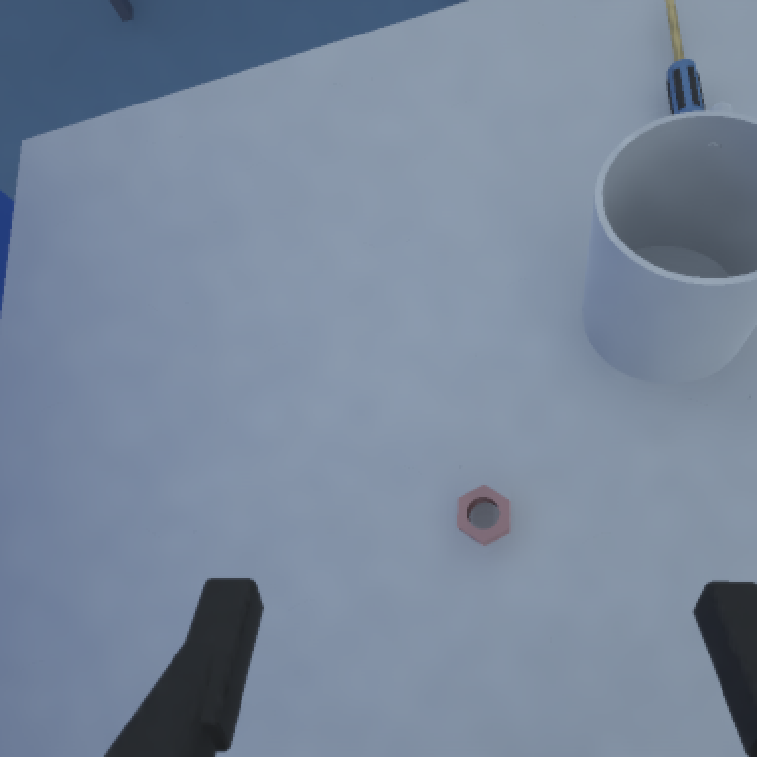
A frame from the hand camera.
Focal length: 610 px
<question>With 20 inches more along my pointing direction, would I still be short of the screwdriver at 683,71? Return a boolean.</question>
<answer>False</answer>
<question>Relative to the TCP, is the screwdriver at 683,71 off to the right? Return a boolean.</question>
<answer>True</answer>
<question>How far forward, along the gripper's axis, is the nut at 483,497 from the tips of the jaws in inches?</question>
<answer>Approx. 5.4 inches</answer>
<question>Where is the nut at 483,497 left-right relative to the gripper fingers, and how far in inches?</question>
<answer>Right: 0.7 inches</answer>
